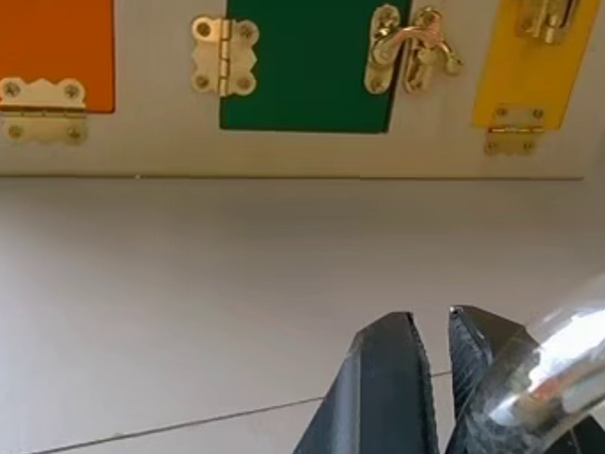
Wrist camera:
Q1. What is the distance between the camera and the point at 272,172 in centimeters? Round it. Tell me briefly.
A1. I'd say 28 cm.

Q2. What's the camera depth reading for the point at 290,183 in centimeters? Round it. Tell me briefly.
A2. About 28 cm.

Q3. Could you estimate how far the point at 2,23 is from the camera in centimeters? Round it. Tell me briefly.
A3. 23 cm.

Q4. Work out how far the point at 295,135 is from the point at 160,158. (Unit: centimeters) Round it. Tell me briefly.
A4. Somewhere around 5 cm.

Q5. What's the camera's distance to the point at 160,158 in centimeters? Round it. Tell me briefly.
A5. Maybe 26 cm.

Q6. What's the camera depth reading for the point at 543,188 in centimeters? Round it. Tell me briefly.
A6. Estimated at 31 cm.

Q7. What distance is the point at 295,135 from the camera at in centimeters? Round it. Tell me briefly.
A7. 27 cm.

